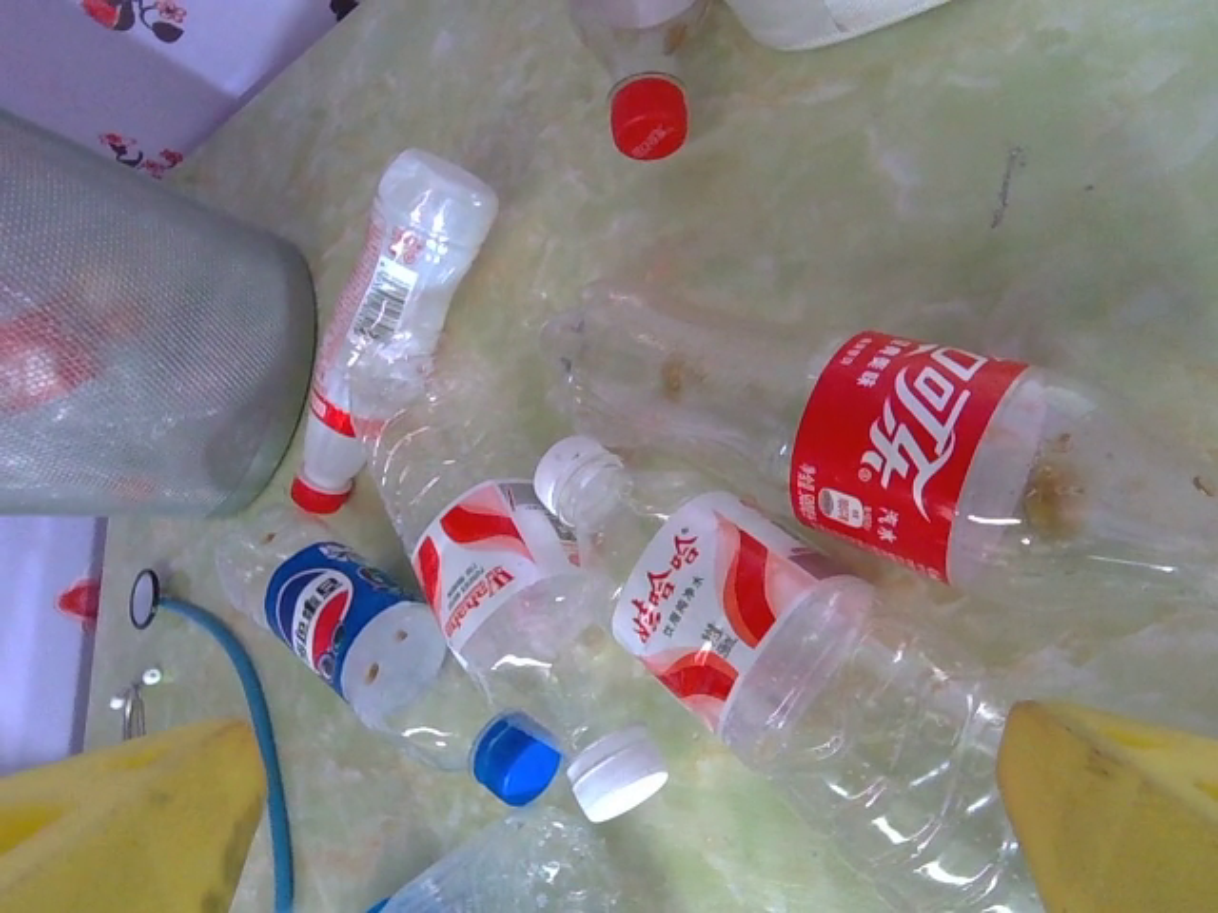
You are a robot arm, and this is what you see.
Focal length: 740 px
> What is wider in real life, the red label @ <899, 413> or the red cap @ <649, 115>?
red label
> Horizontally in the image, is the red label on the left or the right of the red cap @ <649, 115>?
right
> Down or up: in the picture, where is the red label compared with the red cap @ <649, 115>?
down
